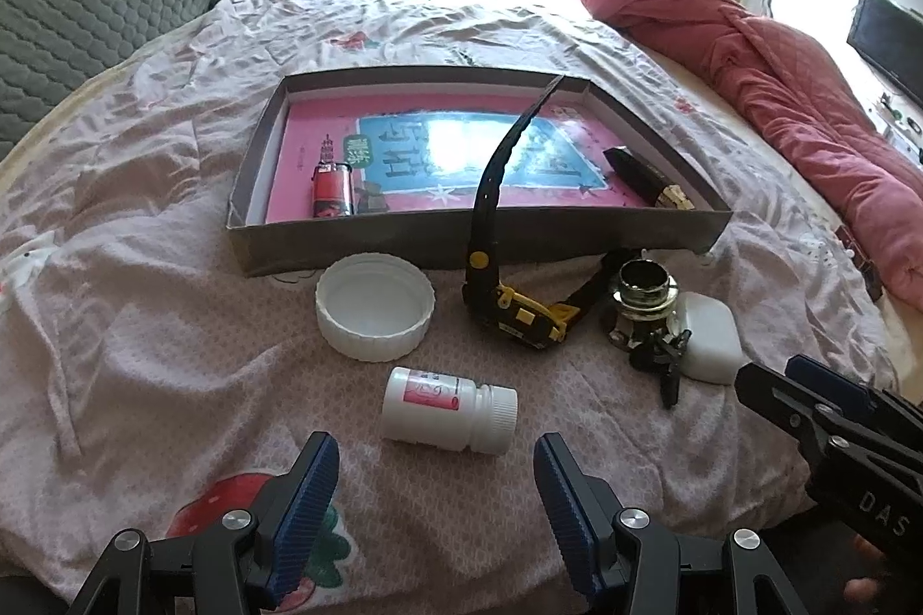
how long is the pill bottle at (451, 413) actually, not in the image
Answer in millimeters.
Answer: 47
The white lid at (375, 302) width in millimeters?
Answer: 49
What's the pill bottle at (451, 413)'s width in millimeters?
Answer: 25
Looking at this photo, what's the depth of the bedsheet at (127, 381) in millimeters?
Answer: 138
